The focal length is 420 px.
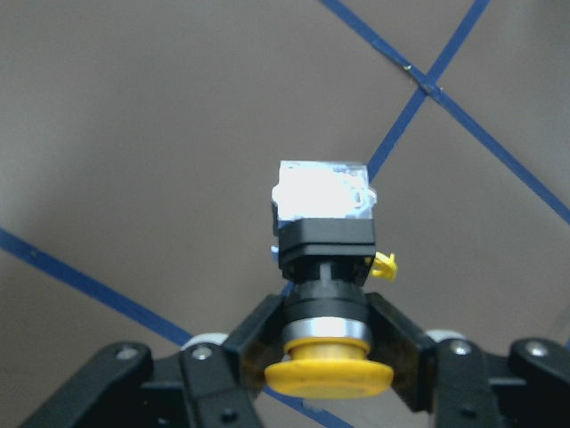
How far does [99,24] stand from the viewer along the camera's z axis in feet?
0.769

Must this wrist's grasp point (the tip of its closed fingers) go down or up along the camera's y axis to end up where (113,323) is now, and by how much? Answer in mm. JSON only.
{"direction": "down", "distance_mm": 26}

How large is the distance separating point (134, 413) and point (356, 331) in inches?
2.60

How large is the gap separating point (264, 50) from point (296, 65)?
0.072ft

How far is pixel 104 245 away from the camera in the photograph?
23.9 cm

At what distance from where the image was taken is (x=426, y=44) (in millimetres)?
296

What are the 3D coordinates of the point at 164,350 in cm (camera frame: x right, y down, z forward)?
(-7.7, 8.4, 25.1)

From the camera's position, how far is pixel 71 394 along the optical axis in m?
0.091

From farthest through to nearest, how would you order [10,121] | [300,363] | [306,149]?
[306,149], [10,121], [300,363]

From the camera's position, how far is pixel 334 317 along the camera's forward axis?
128mm

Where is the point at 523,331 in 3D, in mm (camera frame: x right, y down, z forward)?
(185, 95, 332)

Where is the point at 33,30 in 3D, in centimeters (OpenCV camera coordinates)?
(-14.1, -9.9, 22.5)

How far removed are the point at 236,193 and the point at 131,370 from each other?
16.9 cm

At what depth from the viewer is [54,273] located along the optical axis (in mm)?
233

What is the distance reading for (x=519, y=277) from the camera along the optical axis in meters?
0.328

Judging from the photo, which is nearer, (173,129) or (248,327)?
(248,327)

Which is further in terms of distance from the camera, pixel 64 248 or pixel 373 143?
pixel 373 143

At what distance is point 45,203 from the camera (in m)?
0.230

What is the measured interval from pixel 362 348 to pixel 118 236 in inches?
6.63

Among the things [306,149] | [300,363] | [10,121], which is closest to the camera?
[300,363]

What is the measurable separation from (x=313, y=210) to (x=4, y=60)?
19.6 centimetres

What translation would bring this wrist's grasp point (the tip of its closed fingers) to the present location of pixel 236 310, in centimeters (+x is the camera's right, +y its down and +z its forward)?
(-4.7, 2.4, 10.4)

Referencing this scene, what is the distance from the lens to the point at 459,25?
0.303 m

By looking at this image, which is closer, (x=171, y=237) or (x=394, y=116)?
(x=171, y=237)

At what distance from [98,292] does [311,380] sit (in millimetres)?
166

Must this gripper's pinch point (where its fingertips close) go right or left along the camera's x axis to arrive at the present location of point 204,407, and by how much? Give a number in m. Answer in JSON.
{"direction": "left", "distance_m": 0.029}

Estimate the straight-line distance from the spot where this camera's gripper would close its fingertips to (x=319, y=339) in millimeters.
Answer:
34
